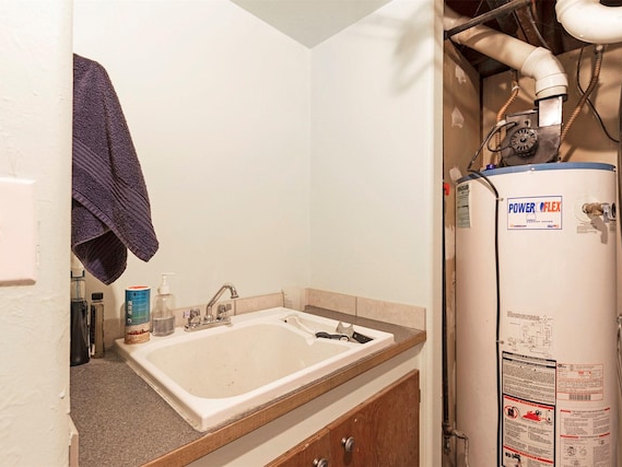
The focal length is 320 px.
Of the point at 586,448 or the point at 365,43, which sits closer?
the point at 586,448

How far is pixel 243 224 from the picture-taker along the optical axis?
132 cm

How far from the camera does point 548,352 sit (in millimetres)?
998

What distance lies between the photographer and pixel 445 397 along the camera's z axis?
131cm

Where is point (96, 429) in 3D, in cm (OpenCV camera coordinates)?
(-37, 34, 56)

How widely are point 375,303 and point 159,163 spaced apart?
37.4 inches

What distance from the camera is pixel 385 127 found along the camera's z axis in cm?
127

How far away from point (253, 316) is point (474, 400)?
2.89 feet

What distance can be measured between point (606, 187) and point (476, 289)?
0.50 meters

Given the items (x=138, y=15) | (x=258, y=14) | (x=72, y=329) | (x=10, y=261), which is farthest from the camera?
(x=258, y=14)

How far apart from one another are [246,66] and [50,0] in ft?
3.54

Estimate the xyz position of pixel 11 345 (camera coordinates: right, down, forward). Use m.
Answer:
(-0.30, 0.11, 0.32)

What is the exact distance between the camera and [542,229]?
1.01m

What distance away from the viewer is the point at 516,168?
1069mm

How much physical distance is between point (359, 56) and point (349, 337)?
115 centimetres

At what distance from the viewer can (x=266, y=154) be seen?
4.60ft

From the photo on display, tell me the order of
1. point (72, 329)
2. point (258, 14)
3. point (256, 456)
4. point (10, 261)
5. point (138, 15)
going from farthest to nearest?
1. point (258, 14)
2. point (138, 15)
3. point (72, 329)
4. point (256, 456)
5. point (10, 261)

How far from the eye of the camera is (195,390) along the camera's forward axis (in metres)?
0.97

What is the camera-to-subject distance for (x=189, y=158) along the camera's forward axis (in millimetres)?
1151

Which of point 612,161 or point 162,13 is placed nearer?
point 162,13

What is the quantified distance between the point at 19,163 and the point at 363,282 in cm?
117

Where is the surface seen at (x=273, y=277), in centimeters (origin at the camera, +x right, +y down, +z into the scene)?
(-17, 19, 143)

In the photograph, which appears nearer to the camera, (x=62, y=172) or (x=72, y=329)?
(x=62, y=172)
